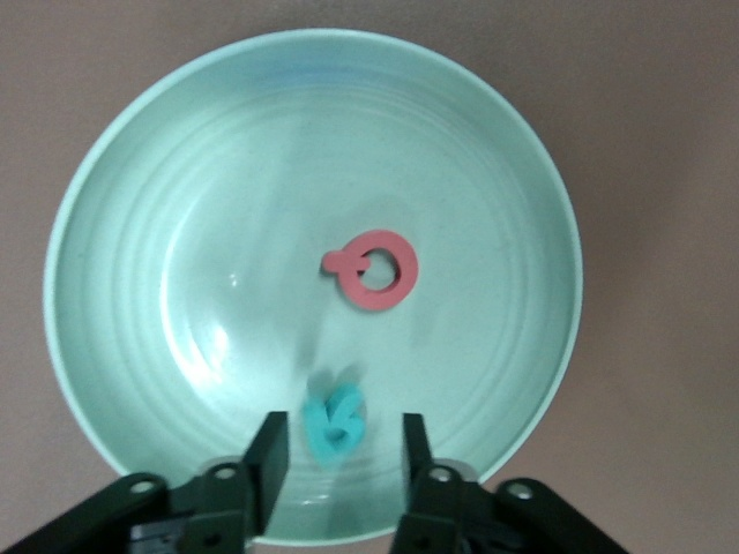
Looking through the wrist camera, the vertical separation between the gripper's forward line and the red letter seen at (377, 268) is 6.5cm up.
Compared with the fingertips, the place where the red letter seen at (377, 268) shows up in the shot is higher.
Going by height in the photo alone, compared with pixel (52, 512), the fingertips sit higher.
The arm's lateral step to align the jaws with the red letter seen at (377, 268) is 1.2cm to the right.
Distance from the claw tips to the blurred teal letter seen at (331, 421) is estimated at 3.1cm.
